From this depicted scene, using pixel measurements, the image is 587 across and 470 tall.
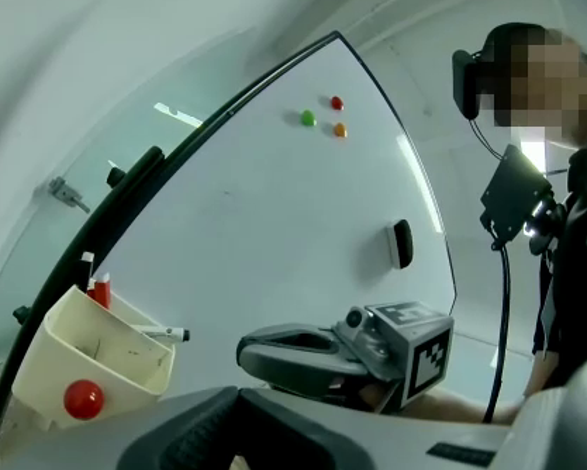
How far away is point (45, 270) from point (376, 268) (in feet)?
4.13

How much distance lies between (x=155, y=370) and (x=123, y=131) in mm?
1047

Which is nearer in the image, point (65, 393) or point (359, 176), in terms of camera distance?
point (65, 393)

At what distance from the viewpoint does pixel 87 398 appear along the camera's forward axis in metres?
0.07

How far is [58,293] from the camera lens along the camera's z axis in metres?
0.13

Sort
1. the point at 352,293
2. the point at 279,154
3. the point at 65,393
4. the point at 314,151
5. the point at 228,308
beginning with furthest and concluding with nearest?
the point at 352,293 > the point at 314,151 > the point at 279,154 > the point at 228,308 > the point at 65,393

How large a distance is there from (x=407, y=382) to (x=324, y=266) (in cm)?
24.3

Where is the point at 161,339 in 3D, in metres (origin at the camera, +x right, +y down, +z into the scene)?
(-0.137, 0.108, 0.175)

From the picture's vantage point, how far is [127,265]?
0.19 meters

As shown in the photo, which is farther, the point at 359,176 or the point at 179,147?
the point at 359,176

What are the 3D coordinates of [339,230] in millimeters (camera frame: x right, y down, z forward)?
(84, -10, 398)

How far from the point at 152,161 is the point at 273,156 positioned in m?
0.17

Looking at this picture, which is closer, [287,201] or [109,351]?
[109,351]

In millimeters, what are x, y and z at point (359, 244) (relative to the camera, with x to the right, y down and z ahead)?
(132, 16, 434)

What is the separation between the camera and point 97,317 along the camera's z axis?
5.11 inches

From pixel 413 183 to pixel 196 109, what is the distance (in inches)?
51.29

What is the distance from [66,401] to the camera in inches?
2.43

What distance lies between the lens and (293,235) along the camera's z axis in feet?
1.09

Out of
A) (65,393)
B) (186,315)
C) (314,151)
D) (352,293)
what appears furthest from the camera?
(352,293)

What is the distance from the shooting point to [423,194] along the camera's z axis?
645 millimetres

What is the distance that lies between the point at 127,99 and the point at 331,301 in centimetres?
105.0

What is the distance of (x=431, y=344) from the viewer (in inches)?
5.91

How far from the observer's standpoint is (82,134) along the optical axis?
0.54 metres
